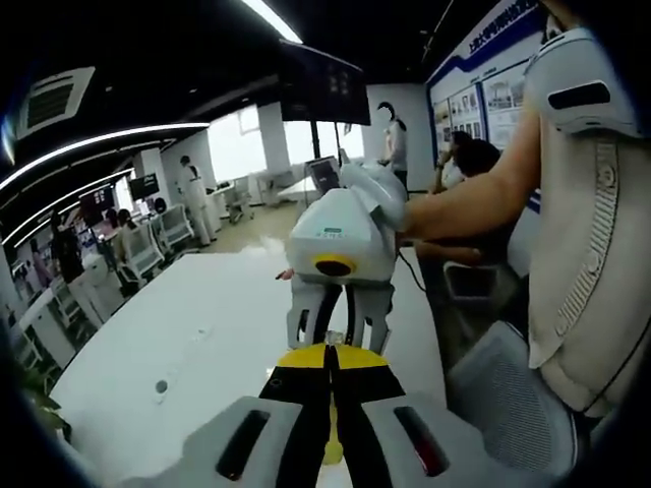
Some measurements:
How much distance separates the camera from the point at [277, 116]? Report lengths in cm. around 434 centimetres
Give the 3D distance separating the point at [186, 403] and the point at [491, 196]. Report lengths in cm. around 67 centimetres
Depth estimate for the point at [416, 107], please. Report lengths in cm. around 355 centimetres
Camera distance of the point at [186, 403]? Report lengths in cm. around 28 centimetres
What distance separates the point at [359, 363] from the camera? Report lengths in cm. around 9 centimetres
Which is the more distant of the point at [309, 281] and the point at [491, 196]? the point at [491, 196]
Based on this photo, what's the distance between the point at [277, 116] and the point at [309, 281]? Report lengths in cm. around 528 centimetres
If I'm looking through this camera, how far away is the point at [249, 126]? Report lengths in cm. around 448 centimetres
